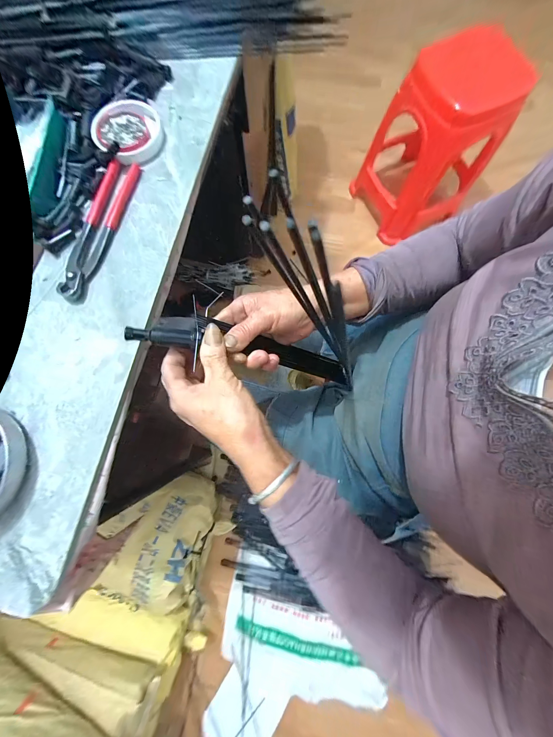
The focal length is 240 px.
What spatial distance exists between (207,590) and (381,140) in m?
2.052

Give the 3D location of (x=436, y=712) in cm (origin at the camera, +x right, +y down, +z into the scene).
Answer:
(10.3, 22.0, 15.7)

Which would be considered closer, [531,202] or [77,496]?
[531,202]

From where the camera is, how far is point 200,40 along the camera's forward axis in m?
0.385

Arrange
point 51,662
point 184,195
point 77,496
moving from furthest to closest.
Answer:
point 51,662 > point 184,195 > point 77,496

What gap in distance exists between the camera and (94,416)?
0.277m

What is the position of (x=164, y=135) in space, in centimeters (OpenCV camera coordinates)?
(-15.8, -32.7, 34.3)

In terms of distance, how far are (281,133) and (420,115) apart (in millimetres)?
487

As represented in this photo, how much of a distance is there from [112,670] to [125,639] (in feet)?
0.288

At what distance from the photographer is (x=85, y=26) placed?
1.196 ft

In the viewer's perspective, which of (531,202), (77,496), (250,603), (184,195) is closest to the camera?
(531,202)

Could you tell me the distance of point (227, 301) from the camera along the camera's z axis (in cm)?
115.0

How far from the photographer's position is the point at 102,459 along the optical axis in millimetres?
273

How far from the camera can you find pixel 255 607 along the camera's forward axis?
92.2cm

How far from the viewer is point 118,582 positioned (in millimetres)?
747

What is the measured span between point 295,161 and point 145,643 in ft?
6.691

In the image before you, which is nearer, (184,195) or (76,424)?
(76,424)

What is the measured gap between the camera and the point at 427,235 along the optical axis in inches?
11.37

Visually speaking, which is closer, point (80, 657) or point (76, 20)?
point (76, 20)

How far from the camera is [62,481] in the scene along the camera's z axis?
0.870ft

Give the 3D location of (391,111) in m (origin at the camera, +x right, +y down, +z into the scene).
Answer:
(0.425, -0.952, 0.908)

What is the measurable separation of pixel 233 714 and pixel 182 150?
163.0 cm

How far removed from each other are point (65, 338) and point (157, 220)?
18.8 cm
